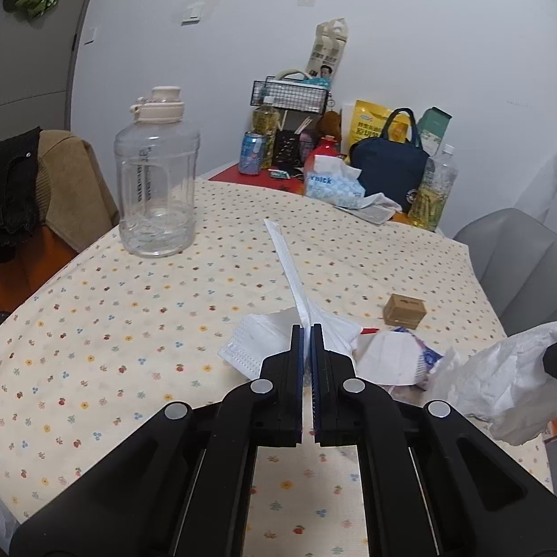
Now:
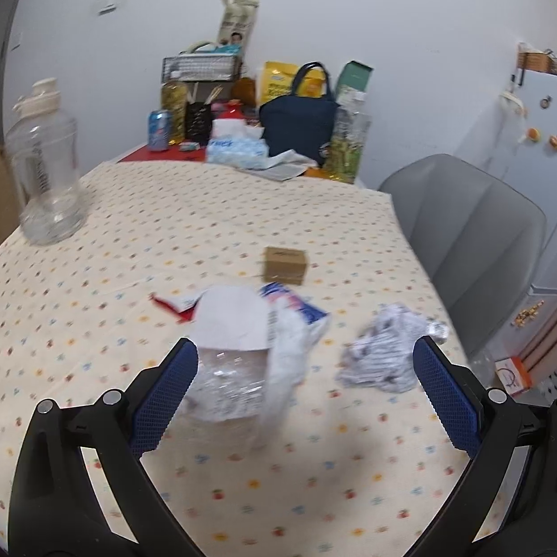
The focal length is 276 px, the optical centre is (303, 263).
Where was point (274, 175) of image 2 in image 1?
[369, 217]
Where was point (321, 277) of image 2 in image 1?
[428, 323]
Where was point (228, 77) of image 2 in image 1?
[318, 109]
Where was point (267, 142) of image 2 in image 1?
[361, 183]
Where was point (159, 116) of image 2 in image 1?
[253, 140]
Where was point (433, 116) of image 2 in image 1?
[500, 166]
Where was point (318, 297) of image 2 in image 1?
[429, 341]
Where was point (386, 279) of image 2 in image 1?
[475, 327]
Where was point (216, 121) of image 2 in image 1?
[316, 157]
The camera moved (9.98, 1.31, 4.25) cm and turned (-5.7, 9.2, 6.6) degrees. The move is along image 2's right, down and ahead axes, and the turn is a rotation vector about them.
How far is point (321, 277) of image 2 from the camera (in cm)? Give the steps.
In image 1: (428, 323)
Lens distortion: too large to triangulate
Estimated depth ≈ 33.0 cm
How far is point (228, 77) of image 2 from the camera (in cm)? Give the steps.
In image 1: (318, 109)
Lens distortion: too large to triangulate
Estimated depth ≈ 70.9 cm
